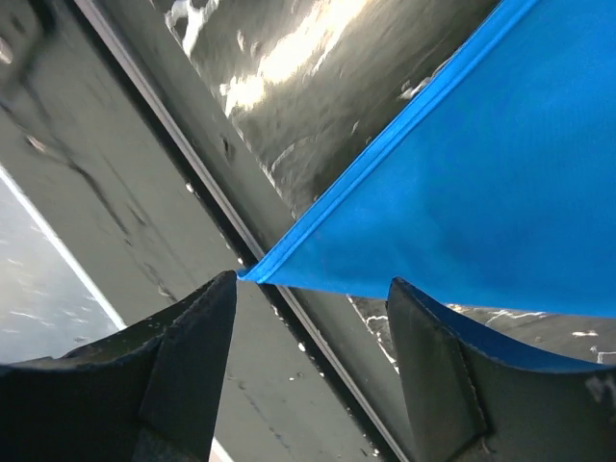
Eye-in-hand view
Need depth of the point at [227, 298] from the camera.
In camera coordinates, the point at [227, 298] has a depth of 13.8 cm.
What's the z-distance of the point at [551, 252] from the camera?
The z-distance from the camera to the point at [551, 252] is 15.2 cm.
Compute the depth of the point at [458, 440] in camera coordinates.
The point at [458, 440] lies at roughly 7.6 cm from the camera.
